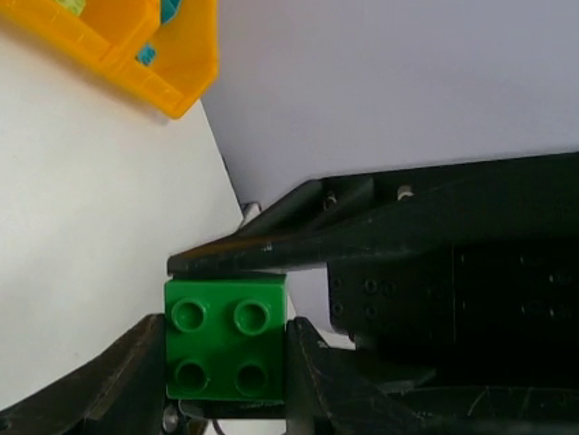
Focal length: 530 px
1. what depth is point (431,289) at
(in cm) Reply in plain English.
Seen from the camera, point (431,289) lies at a depth of 18.1 centimetres.
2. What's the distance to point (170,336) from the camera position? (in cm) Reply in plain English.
From the lens, point (170,336) is about 13.3 centimetres away.
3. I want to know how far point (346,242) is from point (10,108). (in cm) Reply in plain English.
As the crow flies, point (346,242) to point (10,108) is 35.9 centimetres.
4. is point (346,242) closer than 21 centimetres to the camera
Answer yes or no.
Yes
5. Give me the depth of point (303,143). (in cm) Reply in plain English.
The depth of point (303,143) is 75.4 centimetres.
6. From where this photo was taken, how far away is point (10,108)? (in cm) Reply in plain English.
Point (10,108) has a depth from the camera of 40.4 centimetres.
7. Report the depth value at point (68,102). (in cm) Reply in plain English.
The depth of point (68,102) is 46.6 centimetres.
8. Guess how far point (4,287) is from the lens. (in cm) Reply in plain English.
Seen from the camera, point (4,287) lies at a depth of 37.8 centimetres.
